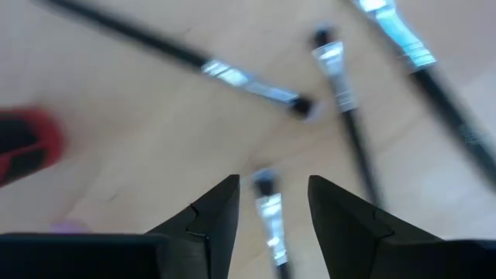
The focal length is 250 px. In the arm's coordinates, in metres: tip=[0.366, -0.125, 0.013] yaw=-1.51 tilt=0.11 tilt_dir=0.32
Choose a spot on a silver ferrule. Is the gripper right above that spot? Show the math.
Silver ferrule: at (218, 69)
Going straight down, the gripper lands at: (271, 168)
Error right in the image ~ -0.026 m
Error up in the image ~ 0.050 m
Image right, in the arm's axes = (cos(yaw), sin(yaw)) = (cos(-1.51), sin(-1.51)) = (0.061, -0.998)
Image up, in the arm's axes = (-sin(yaw), cos(yaw)) = (0.998, 0.061)
Move = error right * image right + error up * image up = -0.026 * (0.061, -0.998) + 0.050 * (0.998, 0.061) = (0.048, 0.029) m
Target = tip + move = (0.366, -0.125) + (0.048, 0.029) = (0.414, -0.096) m
Length of the move = sqrt(0.048**2 + 0.029**2) = 0.056 m
Lined up (within 0.02 m)? 0.056 >= 0.02, so no
